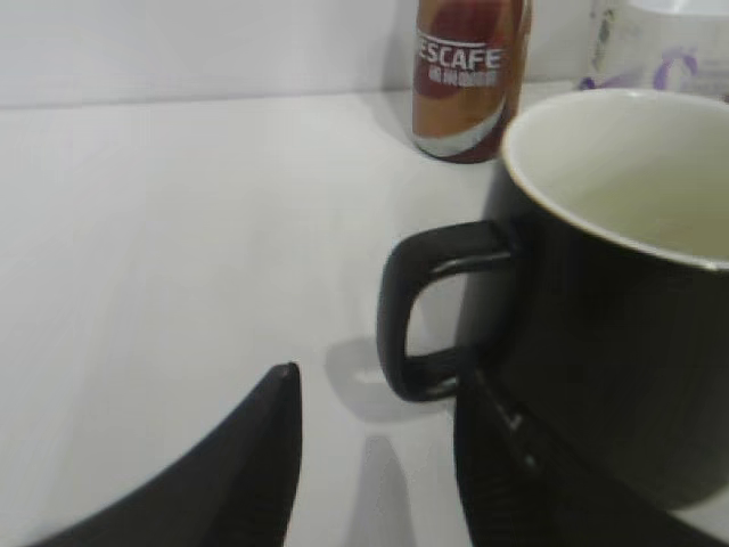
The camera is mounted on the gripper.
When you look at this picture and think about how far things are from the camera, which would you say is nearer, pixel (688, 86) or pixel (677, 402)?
Pixel (677, 402).

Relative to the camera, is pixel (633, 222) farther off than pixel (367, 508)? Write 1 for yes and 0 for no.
1

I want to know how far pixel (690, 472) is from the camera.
Around 5.4 inches.

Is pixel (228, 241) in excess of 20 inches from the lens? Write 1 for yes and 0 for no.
0

